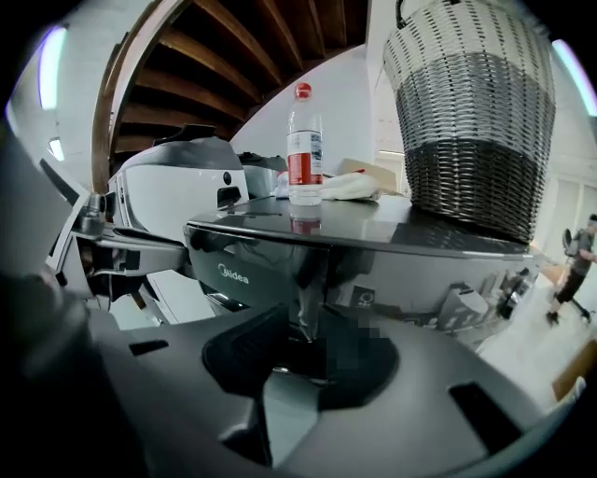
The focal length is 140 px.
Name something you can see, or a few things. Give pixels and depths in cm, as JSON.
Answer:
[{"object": "washing machine", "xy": [400, 272], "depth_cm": 9.6}]

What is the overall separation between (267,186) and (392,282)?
1.080 metres

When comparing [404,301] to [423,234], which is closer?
[404,301]

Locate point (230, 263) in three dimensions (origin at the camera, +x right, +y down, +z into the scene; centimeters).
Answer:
(-7.6, 3.0, 13.9)

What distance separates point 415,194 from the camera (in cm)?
24.8

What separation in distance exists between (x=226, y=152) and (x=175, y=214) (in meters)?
0.331

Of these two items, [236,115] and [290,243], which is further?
[236,115]

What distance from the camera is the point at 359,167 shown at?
128.5 centimetres

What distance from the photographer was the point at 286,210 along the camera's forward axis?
18.3cm

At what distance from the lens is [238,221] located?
5.62 inches

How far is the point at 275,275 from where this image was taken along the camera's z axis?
0.419ft

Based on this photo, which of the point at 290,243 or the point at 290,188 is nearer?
the point at 290,243

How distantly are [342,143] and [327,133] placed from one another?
18.9 centimetres

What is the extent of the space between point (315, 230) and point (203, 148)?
1.761 feet

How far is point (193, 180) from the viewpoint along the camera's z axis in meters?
0.363

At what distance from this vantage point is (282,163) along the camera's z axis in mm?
1120

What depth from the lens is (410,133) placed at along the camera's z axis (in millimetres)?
218

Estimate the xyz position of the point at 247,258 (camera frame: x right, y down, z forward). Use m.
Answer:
(-0.054, 0.023, 0.132)
